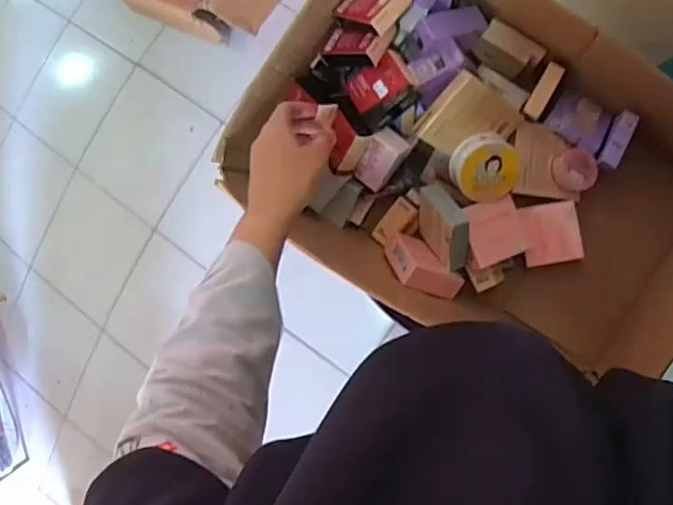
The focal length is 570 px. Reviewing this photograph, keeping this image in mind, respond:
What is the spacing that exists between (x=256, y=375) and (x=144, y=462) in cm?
11.5

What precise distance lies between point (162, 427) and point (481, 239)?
0.51 m

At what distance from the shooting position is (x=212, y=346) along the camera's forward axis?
1.218ft

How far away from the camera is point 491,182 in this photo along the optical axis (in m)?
0.68

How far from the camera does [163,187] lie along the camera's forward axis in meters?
1.33

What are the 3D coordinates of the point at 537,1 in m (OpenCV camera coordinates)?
(0.199, -0.284, 0.554)

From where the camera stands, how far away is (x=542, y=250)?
70.9 centimetres

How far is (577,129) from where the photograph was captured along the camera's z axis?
68.6 centimetres

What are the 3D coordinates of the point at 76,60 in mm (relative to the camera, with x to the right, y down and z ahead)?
(-680, -526, 1321)

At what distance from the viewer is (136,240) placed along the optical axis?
136.2 centimetres

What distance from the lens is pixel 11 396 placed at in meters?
1.37

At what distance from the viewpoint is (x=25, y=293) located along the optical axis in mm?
1422

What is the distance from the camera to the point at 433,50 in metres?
0.64

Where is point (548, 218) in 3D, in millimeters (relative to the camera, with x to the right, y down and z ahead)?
(269, -51, 706)
